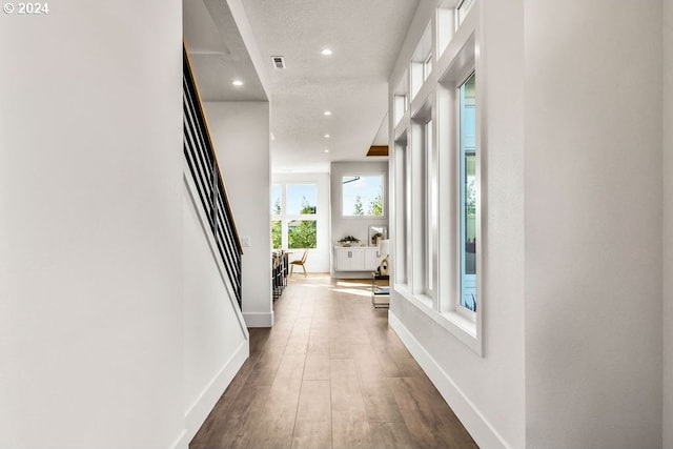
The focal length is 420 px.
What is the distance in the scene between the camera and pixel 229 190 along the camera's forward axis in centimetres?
513

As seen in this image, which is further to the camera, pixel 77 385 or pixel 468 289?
pixel 468 289

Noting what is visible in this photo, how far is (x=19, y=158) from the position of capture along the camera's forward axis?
3.05 ft

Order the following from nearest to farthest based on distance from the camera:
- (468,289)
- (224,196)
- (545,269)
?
1. (545,269)
2. (468,289)
3. (224,196)

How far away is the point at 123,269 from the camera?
4.50 feet

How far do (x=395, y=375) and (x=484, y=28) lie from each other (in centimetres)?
243

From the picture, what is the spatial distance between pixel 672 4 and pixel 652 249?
955 mm

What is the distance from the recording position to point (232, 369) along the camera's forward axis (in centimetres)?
315

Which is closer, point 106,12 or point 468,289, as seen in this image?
point 106,12

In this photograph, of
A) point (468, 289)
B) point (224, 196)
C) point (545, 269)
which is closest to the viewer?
point (545, 269)

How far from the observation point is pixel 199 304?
247 cm

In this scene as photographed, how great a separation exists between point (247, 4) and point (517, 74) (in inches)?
95.8

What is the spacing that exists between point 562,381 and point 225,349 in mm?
2171

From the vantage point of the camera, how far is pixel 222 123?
512 cm

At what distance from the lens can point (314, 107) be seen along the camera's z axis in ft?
19.9

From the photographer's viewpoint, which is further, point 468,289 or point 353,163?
point 353,163

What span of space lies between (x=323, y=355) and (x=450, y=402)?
1.46 metres

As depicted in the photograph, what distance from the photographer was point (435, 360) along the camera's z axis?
299cm

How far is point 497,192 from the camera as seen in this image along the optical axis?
192 centimetres

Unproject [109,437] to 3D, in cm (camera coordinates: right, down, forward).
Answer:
(-69, 65, 128)

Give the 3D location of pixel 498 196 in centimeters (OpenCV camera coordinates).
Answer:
(74, -13, 191)

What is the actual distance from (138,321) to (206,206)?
1.52 m

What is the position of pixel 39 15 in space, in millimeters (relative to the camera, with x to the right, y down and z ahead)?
(-709, -499, 998)
